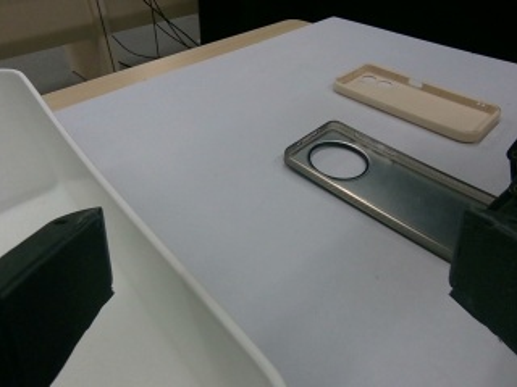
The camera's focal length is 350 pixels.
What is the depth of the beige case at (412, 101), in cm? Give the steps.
Real size: about 17.1 cm
Opposite edges: (340, 77), (492, 128)
Size in pixels = sqrt((492 - 340)^2 + (128 - 77)^2) = 160 px
Depth = focal length * real size / size in pixels = 350 * 17.1 / 160 = 37.4 cm
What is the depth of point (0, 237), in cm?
24.5
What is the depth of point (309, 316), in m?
0.21
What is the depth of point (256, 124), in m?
0.36
